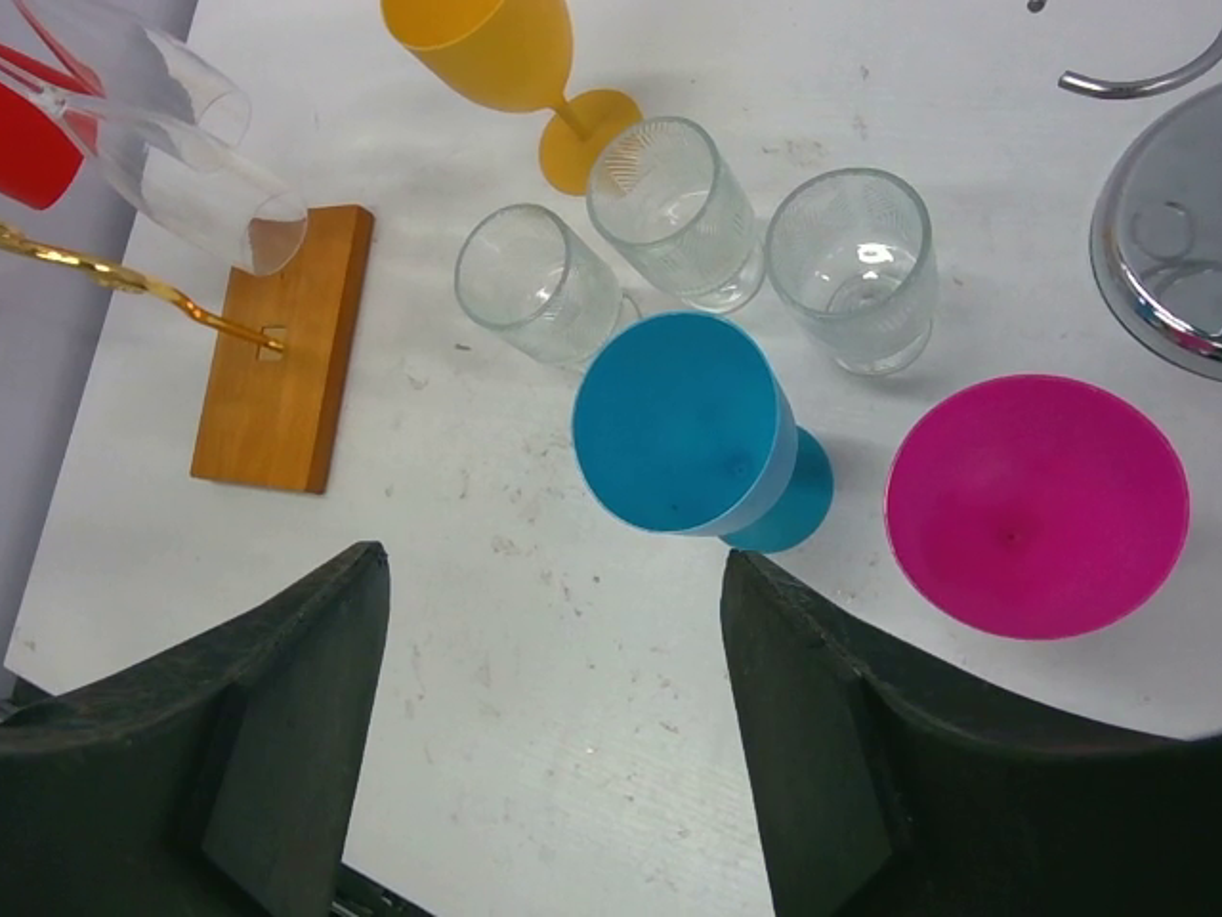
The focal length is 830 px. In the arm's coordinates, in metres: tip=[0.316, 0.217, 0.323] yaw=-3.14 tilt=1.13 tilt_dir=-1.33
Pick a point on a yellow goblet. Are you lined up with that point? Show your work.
Yellow goblet: at (493, 46)
Going straight down, the gripper lands at: (834, 602)
Offset right in the image ≈ -0.121 m
Offset up in the image ≈ 0.264 m
Image right, in the arm's axes = (cos(yaw), sin(yaw)) = (cos(-3.14), sin(-3.14)) = (-1.000, -0.002)
Image up, in the arm's axes = (-sin(yaw), cos(yaw)) = (0.002, -1.000)
Move = offset right · image right + offset up · image up = -0.121 · (-1.000, -0.002) + 0.264 · (0.002, -1.000) = (0.122, -0.264) m
Goal = tip + move = (0.316, 0.217) + (0.122, -0.264) = (0.438, -0.047) m
Distance to move = √(0.122² + (-0.264)²) = 0.291 m
Lined up (within 0.02 m)? 0.291 ≥ 0.02, so no
